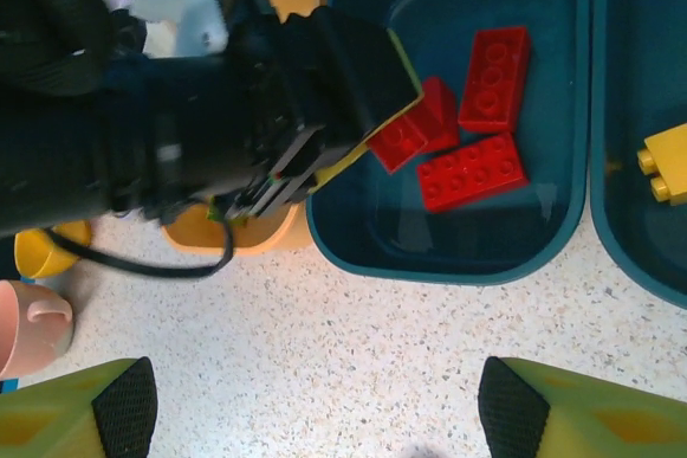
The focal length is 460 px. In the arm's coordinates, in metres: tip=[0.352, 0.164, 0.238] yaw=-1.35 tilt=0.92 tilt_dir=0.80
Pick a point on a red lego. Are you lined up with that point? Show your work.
Red lego: pixel (493, 91)
Where the gripper would land if lowered vertically: (543, 350)
Offset right in the image ≈ -0.004 m
Offset up in the image ≈ 0.158 m
Image right, in the arm's axes = (cos(yaw), sin(yaw)) = (cos(-1.35), sin(-1.35)) = (0.219, -0.976)
Image up, in the arm's axes = (-sin(yaw), cos(yaw)) = (0.976, 0.219)
Move = offset right × image right + offset up × image up = -0.004 × (0.219, -0.976) + 0.158 × (0.976, 0.219) = (0.153, 0.039) m
New position = tip + move = (0.352, 0.164) + (0.153, 0.039) = (0.505, 0.203) m
Length of the move = √(0.153² + 0.039²) = 0.158 m
Lined up (within 0.02 m)? 0.158 ≥ 0.02, so no
